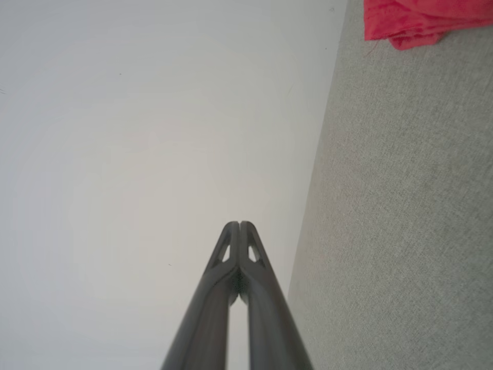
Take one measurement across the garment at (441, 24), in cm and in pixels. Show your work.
Physical size ≈ 7.0 cm
Endpoints: (364, 24), (489, 24)
Size in pixels = 489 - 364 = 125 px
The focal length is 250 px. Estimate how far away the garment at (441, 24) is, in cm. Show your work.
Depth = focal length * physical size / size in pixels = 250 * 7.0 / 125 = 14.0 cm
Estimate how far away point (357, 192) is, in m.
0.245
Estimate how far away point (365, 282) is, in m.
0.225
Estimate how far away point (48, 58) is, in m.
0.450
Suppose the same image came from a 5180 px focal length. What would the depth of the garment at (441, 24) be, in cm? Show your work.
Depth = focal length * physical size / size in pixels = 5180 * 7.0 / 125 = 290.1 cm
